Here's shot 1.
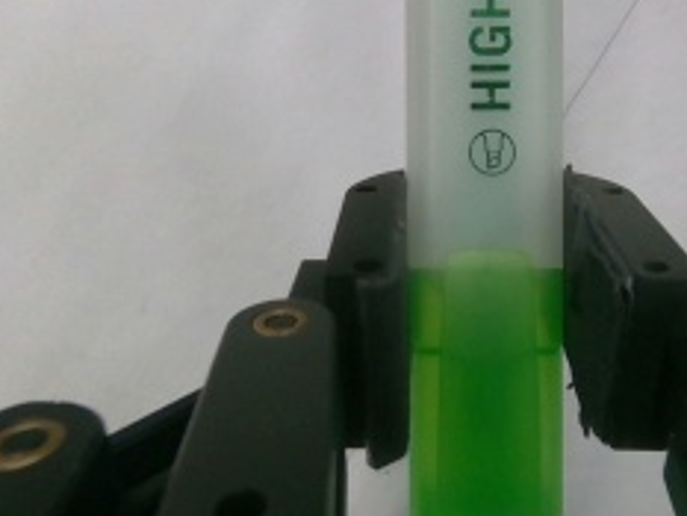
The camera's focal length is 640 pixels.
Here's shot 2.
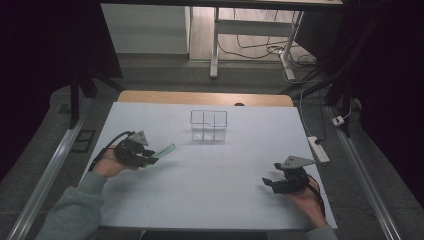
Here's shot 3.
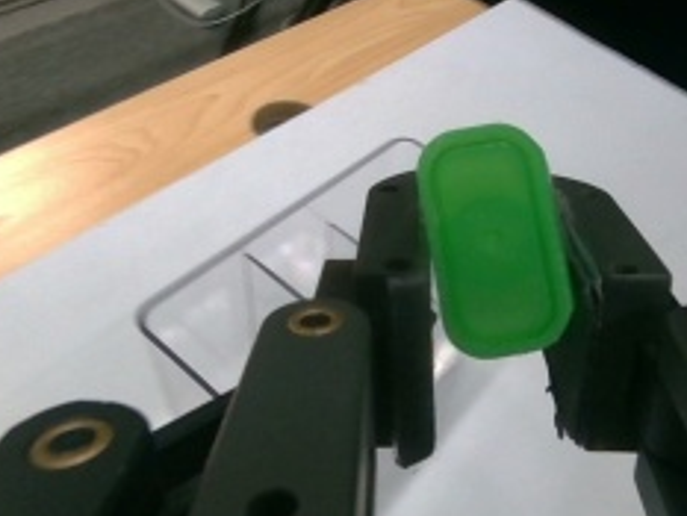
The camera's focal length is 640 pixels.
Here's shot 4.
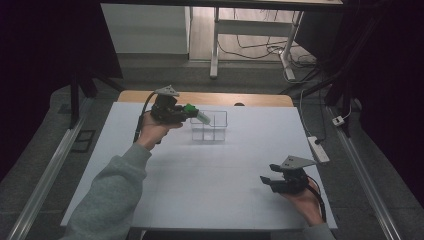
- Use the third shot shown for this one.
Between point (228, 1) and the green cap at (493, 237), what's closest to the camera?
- The green cap at (493, 237).
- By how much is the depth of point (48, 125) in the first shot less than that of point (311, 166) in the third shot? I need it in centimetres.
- 20 cm.
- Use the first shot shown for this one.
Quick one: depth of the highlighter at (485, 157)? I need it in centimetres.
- 9 cm.
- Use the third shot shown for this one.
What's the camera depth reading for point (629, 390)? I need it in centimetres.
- 9 cm.
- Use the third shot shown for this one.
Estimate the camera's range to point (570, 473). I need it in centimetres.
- 27 cm.
